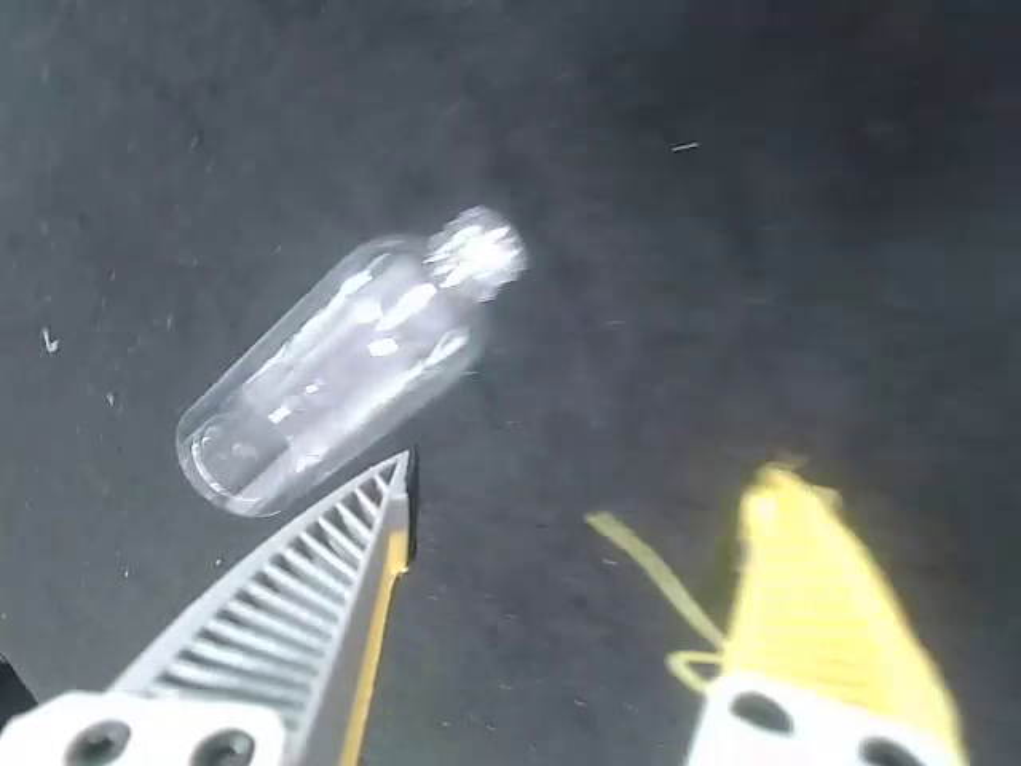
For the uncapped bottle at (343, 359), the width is 5.0 cm.
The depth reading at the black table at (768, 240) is 17.3 cm.
